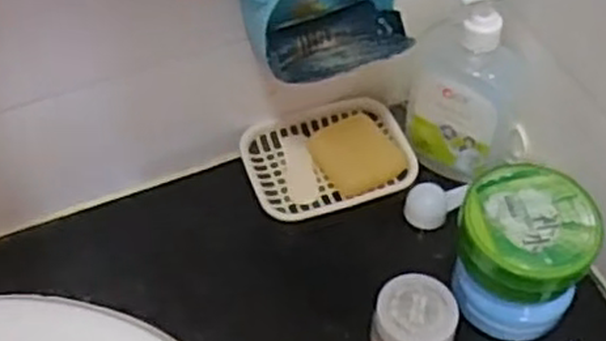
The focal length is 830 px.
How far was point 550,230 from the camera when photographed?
0.575 meters

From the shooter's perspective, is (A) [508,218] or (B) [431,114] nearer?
(A) [508,218]

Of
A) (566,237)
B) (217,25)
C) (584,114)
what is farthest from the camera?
(217,25)

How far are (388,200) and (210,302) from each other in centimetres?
17.0

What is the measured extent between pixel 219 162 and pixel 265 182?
0.068 metres

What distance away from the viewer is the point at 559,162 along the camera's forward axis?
0.680 metres

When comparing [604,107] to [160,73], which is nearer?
[604,107]

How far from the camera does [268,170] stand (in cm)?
70.5

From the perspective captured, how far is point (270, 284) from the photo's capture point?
664 millimetres

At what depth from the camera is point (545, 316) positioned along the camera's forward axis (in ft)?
2.064

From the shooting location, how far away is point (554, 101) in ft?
2.154

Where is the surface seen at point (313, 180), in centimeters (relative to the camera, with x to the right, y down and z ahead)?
(0.9, 0.9, 70.2)

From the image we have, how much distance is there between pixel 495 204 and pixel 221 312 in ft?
0.740

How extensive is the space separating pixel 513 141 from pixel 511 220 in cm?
15.2

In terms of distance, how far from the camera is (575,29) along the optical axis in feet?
1.990

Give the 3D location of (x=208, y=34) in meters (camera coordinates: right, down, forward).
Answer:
(-0.079, -0.115, 0.695)

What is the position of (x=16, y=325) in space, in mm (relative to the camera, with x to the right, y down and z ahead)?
(-217, 118, 625)

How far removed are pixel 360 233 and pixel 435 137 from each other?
0.103 m

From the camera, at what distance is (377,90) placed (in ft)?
2.460

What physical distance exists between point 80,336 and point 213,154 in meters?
0.201

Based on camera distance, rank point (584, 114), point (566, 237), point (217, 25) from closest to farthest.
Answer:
1. point (566, 237)
2. point (584, 114)
3. point (217, 25)

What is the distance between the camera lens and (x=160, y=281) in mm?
674

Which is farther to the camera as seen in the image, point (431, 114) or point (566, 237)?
point (431, 114)
